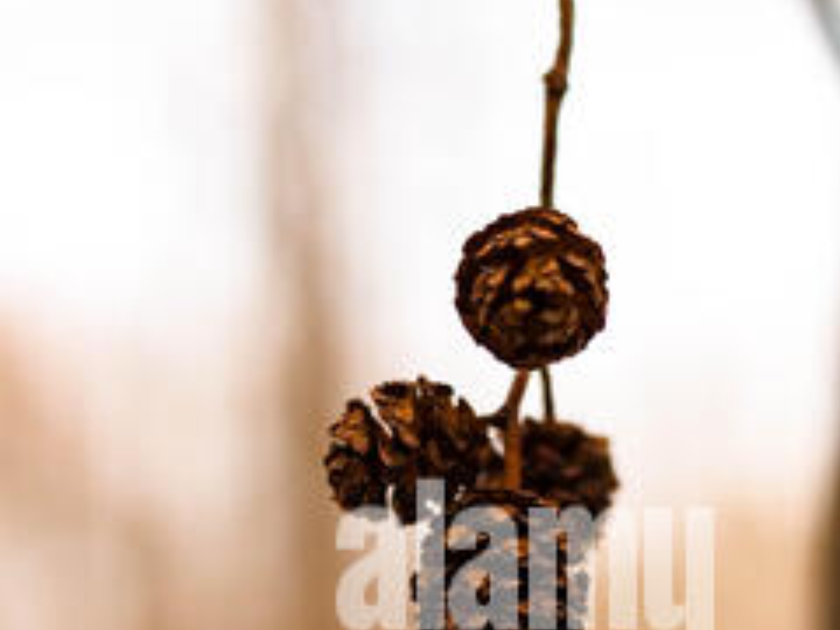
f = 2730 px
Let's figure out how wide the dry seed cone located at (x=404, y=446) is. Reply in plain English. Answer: I'd estimate 0.4 inches.
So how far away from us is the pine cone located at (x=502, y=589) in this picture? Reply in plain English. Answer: About 8.5 inches.
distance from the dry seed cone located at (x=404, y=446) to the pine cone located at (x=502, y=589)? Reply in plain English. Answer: Just about 0.6 inches.
